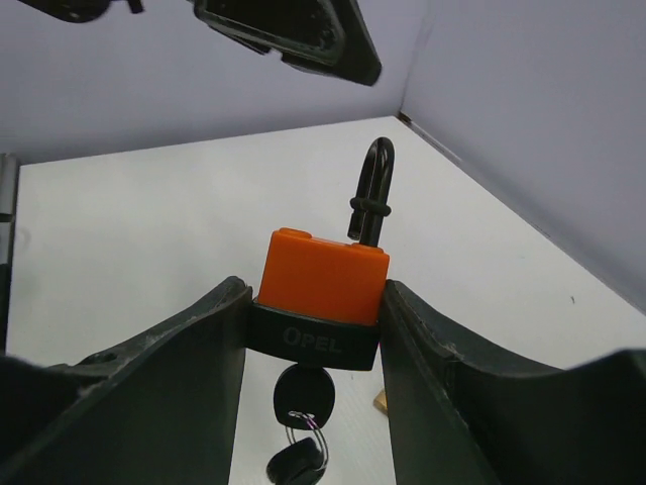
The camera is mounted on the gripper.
The scene depth at the orange block-shaped padlock @ x=323, y=274 is 0.13 m.
In this image, the depth of the black rounded shackle @ x=371, y=186 is roughly 0.14 m.
Between the spot at x=31, y=310 and the orange block-shaped padlock @ x=323, y=274, the distance is 0.42 m.
The distance from the camera to the spot at x=247, y=393 is 0.37 m.
